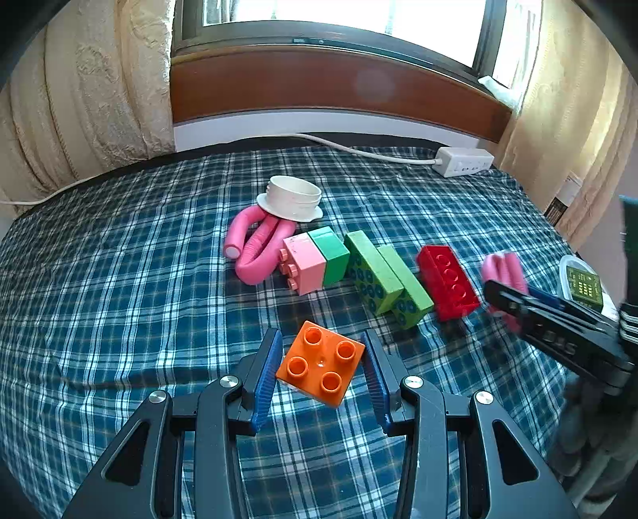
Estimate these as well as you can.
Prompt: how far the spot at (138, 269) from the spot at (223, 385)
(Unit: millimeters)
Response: 172 mm

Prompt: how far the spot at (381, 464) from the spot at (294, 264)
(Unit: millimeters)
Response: 142 mm

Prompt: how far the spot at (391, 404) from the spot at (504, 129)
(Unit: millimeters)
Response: 683 mm

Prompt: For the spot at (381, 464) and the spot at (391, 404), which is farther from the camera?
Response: the spot at (381, 464)

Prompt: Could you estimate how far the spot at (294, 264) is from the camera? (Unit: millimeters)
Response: 164 mm

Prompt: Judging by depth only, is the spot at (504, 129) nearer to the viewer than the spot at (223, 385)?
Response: no

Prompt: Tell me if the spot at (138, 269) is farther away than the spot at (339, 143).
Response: no

